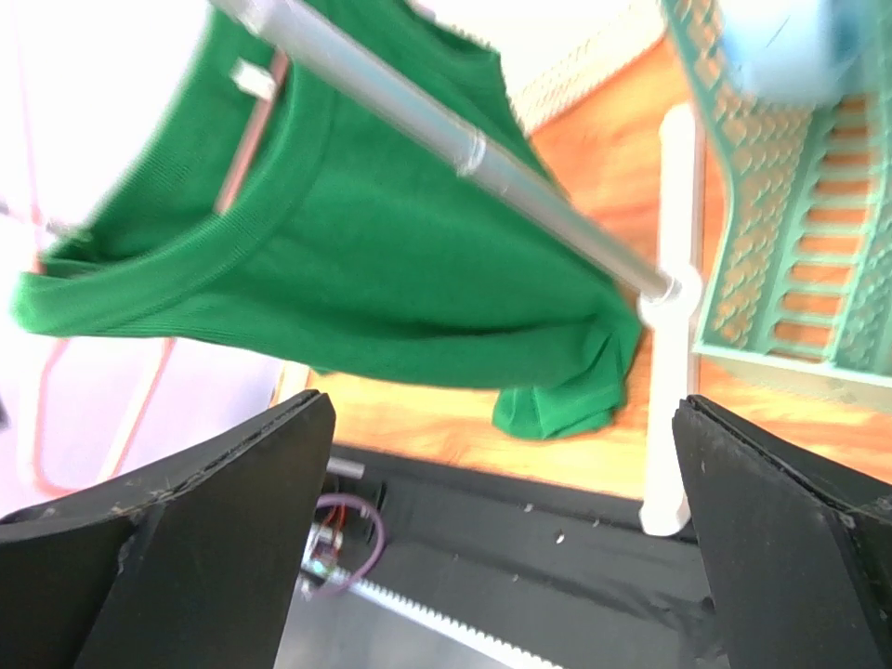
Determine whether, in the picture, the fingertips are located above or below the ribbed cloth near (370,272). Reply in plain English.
The fingertips appear below the ribbed cloth near (370,272) in the picture.
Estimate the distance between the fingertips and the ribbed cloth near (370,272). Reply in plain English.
Straight-line range from the fingertips to the ribbed cloth near (370,272): 23.0cm.
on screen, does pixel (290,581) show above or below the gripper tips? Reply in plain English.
Pixel (290,581) appears below the gripper tips in the picture.
